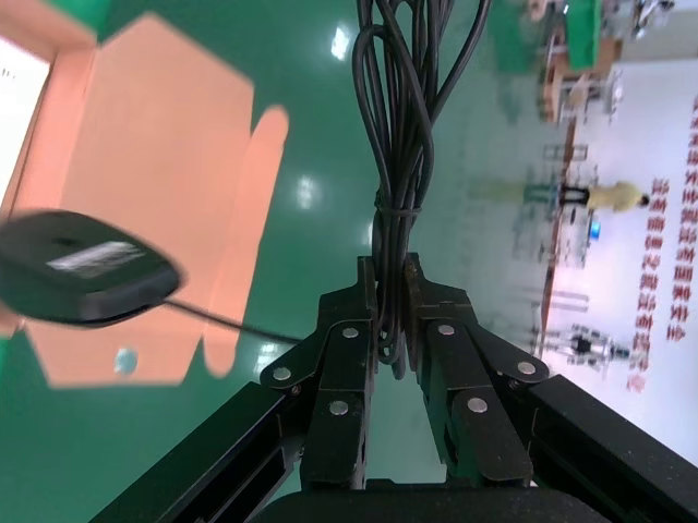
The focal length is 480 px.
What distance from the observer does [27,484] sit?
1.430 feet

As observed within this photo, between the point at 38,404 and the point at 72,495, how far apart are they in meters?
0.111

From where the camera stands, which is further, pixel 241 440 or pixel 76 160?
pixel 76 160

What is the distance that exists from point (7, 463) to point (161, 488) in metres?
0.462

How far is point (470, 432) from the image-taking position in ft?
0.264

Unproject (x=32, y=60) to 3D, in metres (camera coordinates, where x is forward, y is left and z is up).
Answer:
(0.392, 0.258, 0.164)

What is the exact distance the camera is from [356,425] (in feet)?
0.276

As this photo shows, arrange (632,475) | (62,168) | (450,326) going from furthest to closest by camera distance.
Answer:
(62,168) → (450,326) → (632,475)

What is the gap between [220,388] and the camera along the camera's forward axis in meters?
0.648

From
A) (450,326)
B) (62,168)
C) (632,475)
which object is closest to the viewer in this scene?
(632,475)

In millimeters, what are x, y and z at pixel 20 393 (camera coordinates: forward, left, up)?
(421, 290, -117)

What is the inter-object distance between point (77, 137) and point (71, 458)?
311 mm

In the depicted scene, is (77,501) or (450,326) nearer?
(450,326)

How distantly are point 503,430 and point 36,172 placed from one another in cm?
43.2

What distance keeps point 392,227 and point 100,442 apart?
0.495 metres

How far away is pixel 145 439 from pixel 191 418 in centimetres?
6.9

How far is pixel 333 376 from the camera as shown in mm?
98

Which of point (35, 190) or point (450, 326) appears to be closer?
point (450, 326)

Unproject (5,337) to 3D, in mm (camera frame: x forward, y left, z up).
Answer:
(404, 289, -64)

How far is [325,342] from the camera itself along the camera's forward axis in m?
0.112

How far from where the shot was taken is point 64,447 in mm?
463

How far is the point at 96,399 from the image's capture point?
0.487m

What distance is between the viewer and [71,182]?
38.7 centimetres
